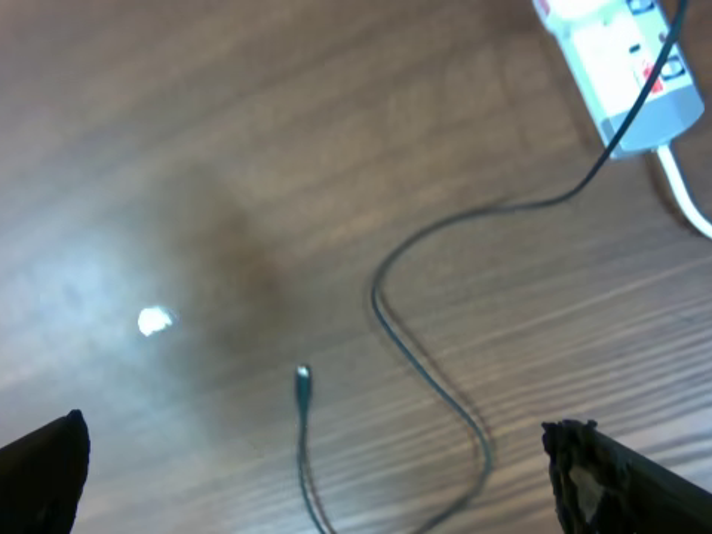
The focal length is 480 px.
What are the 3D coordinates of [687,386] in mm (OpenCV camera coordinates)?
(250, 90, 381)

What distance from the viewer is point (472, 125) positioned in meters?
0.406

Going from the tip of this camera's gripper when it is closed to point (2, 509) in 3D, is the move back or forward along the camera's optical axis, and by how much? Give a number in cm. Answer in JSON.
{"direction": "back", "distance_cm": 2.8}

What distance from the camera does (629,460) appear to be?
7.7 cm

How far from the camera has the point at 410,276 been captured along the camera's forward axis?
409 millimetres

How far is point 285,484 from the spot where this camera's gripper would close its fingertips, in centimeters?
36.6

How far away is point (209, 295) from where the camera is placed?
43.3 centimetres

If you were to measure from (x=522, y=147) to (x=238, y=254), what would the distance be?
258mm

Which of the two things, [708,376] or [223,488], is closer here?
[708,376]

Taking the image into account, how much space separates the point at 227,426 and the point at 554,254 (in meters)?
0.316

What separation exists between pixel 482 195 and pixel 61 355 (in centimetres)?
42.3

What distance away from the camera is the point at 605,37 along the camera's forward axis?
368 millimetres

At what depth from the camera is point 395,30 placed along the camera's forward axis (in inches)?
16.38

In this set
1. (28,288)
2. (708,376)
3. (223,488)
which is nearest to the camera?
(708,376)

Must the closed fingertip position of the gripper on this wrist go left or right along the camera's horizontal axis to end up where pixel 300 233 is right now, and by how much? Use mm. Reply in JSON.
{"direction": "left", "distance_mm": 42}

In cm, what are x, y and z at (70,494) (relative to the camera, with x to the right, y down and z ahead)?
(-5.3, 4.2, 8.5)

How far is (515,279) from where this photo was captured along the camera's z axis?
398 millimetres

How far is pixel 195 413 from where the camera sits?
432 millimetres

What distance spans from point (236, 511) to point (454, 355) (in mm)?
240

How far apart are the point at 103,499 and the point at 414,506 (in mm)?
295

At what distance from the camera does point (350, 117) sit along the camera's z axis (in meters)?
0.419

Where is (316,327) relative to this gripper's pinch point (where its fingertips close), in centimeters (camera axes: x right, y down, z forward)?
(-2.8, 1.8, 32.4)

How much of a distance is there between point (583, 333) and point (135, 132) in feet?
1.423

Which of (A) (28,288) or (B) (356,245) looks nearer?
(B) (356,245)

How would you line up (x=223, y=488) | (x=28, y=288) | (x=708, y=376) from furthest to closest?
1. (x=28, y=288)
2. (x=223, y=488)
3. (x=708, y=376)

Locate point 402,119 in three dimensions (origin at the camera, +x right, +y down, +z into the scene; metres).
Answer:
(0.039, -0.126, 0.413)

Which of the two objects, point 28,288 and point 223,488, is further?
point 28,288
